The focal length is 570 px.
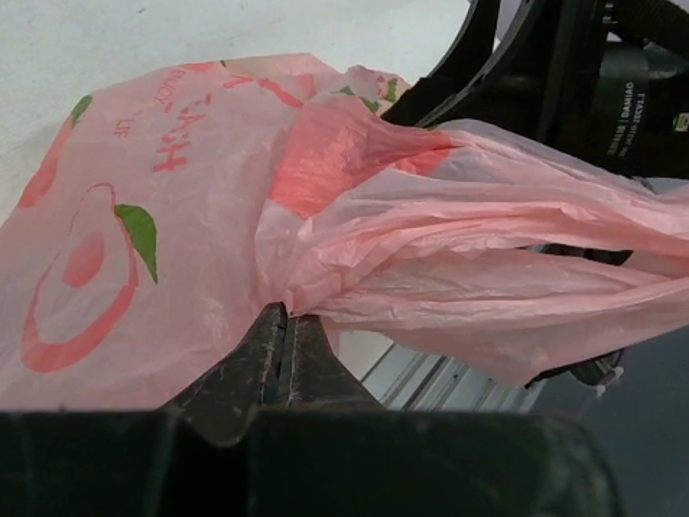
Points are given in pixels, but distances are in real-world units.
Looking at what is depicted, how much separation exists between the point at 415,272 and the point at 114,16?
0.399 m

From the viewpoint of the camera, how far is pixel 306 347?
0.113 m

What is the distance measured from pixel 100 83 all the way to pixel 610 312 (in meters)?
0.387

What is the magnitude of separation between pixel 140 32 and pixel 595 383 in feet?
1.743

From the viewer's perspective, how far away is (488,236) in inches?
5.75

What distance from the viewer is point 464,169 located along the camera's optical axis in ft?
0.534

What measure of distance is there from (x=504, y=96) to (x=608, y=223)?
0.080m

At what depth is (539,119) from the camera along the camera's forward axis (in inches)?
8.51

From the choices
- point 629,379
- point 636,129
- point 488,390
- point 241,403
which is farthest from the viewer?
point 629,379

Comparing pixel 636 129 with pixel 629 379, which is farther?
pixel 629 379

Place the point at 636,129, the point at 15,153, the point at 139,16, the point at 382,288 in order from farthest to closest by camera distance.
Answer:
1. the point at 139,16
2. the point at 15,153
3. the point at 636,129
4. the point at 382,288

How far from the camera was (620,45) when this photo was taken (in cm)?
22.4

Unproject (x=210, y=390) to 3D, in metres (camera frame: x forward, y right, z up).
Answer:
(0.090, -0.022, -0.021)

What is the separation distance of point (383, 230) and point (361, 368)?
313mm

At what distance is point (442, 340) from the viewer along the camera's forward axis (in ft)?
0.501

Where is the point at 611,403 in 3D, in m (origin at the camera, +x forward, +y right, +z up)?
(0.584, 0.269, -0.146)

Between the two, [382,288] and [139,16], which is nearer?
[382,288]

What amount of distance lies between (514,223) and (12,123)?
0.352 meters

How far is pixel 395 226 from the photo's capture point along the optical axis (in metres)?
0.145

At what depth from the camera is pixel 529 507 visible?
3.2 cm

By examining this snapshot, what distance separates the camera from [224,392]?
3.50 inches

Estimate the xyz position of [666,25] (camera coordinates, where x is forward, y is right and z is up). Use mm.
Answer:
(204, 113, 82)

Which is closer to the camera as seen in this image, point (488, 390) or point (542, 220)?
point (542, 220)
